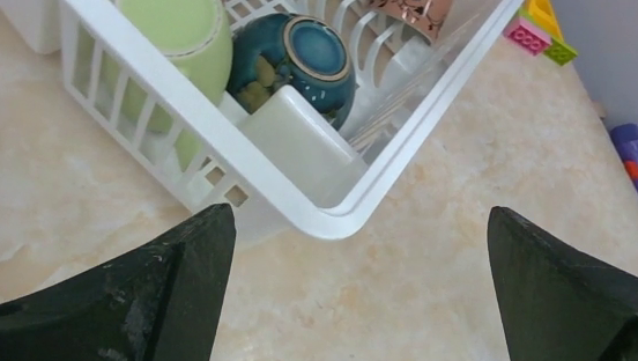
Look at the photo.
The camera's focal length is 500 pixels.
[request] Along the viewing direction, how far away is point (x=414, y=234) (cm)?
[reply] 47.4 centimetres
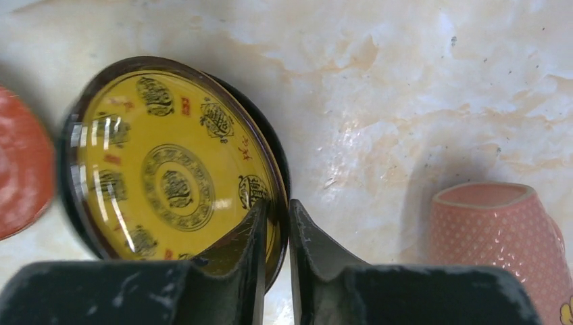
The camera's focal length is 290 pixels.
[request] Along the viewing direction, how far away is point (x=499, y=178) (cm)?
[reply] 21.1 centimetres
